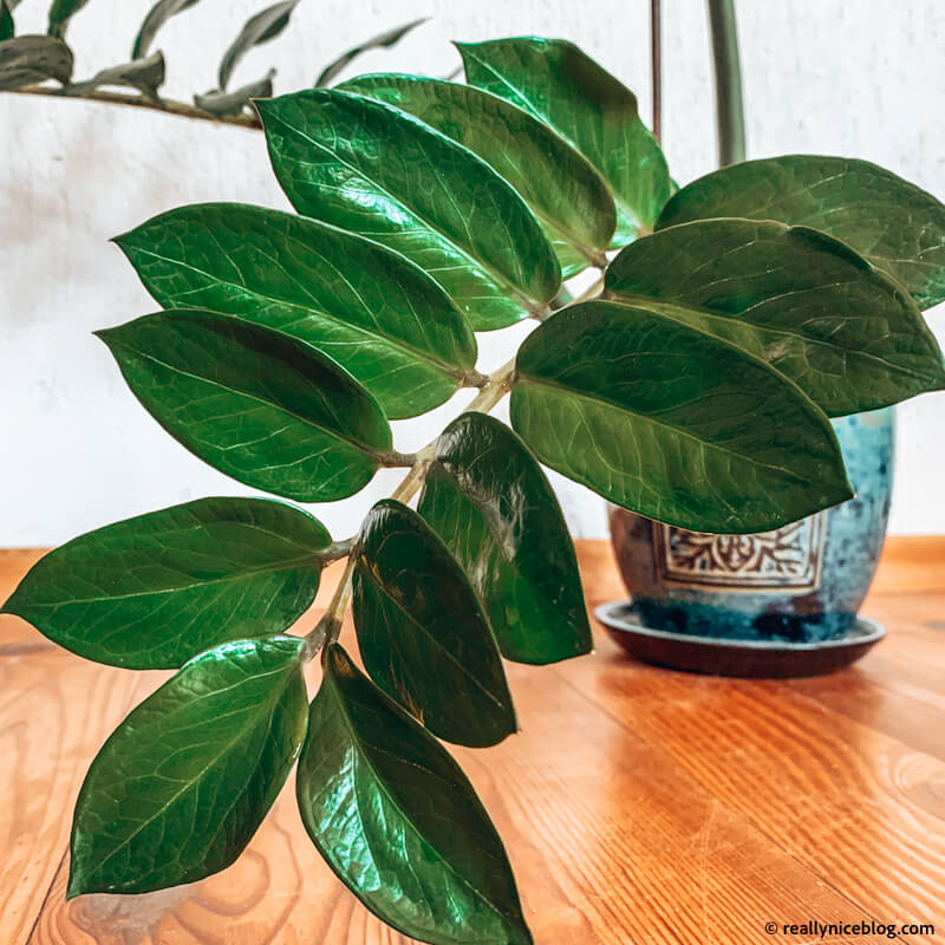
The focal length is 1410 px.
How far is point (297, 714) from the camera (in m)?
0.310
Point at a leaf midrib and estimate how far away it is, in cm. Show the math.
Pixel: (312, 312)
Edges: (135, 246), (456, 369)
Size in the image = √((456 - 135)² + (369 - 246)²) = 344 px
Actual size ≈ 8.4 cm
Distance = focal length · actual size / size in the image = 1410 · 8.4 / 344 = 34.4 cm
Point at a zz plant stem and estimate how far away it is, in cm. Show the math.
Pixel: (408, 493)
Edges: (308, 656), (595, 284)
Size in the image = √((595 - 308)² + (656 - 284)²) = 470 px
Actual size ≈ 11.0 cm
Distance = focal length · actual size / size in the image = 1410 · 11.0 / 470 = 33.0 cm
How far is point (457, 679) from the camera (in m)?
0.273
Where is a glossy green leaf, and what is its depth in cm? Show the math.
Pixel: (311, 295)
Edges: (144, 225), (474, 363)
Size in the image = √((474 - 144)² + (363 - 225)²) = 358 px
Actual size ≈ 8.5 cm
Distance = focal length · actual size / size in the image = 1410 · 8.5 / 358 = 33.5 cm
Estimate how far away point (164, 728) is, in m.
0.300
